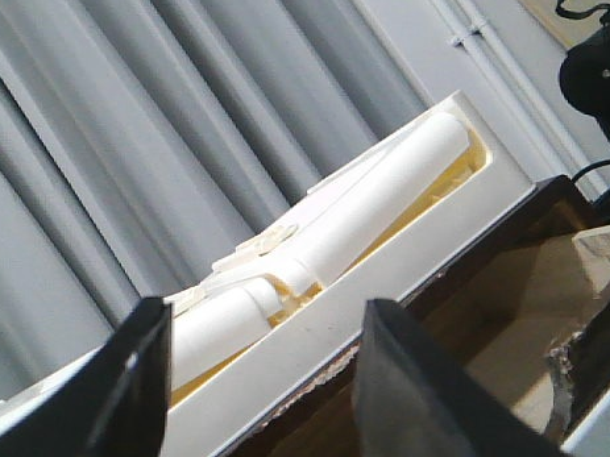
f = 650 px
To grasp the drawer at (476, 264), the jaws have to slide right.
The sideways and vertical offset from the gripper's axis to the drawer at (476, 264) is 113 mm right and 99 mm down.
